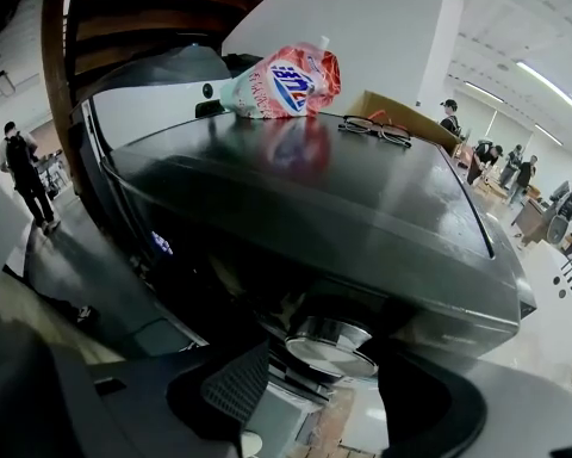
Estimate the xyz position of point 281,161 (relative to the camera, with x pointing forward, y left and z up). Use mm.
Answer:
(152, 4, 57)

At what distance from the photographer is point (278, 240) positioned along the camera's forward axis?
0.285 feet

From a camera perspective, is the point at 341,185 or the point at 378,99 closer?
the point at 341,185

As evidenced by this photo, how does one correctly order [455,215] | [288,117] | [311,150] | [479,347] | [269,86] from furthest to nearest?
[288,117]
[269,86]
[311,150]
[455,215]
[479,347]

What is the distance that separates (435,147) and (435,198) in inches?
14.80

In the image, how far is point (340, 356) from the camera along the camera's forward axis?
0.273 feet

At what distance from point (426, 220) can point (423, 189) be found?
0.044 metres

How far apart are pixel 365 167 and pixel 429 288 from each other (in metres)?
0.115

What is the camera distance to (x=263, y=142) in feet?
0.616

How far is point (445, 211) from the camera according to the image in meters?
0.107

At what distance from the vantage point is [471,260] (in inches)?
2.85

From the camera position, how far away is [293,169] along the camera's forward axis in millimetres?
141

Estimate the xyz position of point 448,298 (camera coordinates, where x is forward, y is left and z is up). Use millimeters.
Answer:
(57, -73, -31)

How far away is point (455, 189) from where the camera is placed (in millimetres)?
131

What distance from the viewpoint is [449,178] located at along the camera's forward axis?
148 millimetres

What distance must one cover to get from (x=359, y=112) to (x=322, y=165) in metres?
0.923

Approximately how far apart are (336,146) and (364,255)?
0.490 ft

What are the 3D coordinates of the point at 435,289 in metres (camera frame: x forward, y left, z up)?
(0.068, -0.075, -0.029)

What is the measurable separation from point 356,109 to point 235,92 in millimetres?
697

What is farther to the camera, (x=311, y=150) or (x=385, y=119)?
(x=385, y=119)

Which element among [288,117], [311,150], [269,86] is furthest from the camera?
[288,117]

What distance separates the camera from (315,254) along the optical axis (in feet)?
0.261

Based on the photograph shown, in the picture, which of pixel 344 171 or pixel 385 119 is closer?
pixel 344 171
